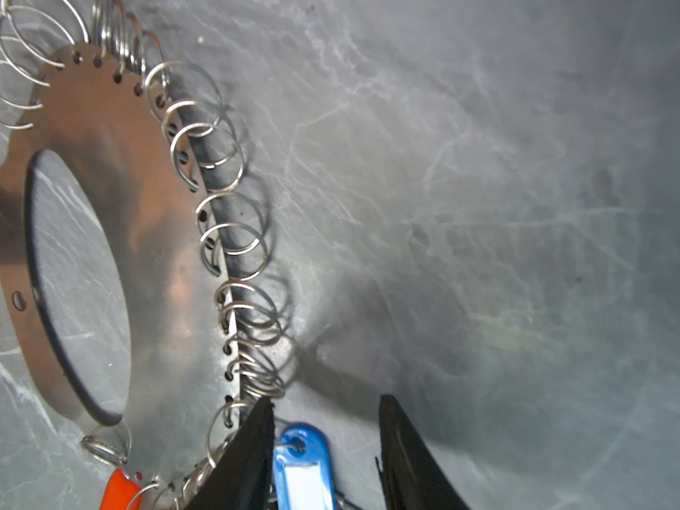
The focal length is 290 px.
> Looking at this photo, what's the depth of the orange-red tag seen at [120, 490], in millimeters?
135 millimeters
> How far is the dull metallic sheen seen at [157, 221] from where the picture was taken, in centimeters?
10.7 centimeters
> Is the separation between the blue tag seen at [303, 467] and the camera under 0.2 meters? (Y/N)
Y
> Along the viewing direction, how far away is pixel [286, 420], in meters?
0.114 meters
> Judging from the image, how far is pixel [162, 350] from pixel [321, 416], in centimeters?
7.0 centimeters
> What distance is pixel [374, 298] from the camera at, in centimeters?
9.9 centimeters
